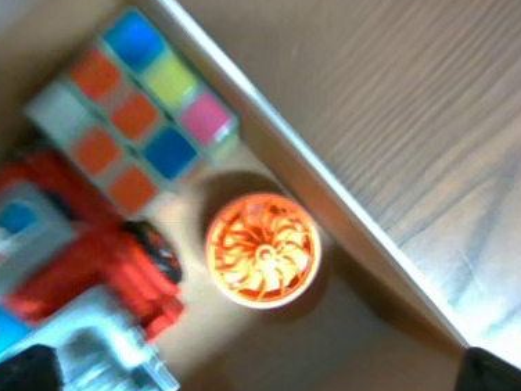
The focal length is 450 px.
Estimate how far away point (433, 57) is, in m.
0.229
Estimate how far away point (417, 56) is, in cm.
22.9
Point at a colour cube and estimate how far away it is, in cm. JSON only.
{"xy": [129, 113], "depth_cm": 16.8}
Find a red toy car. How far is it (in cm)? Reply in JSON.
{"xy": [119, 257], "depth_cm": 16.8}
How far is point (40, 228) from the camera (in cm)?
15.4
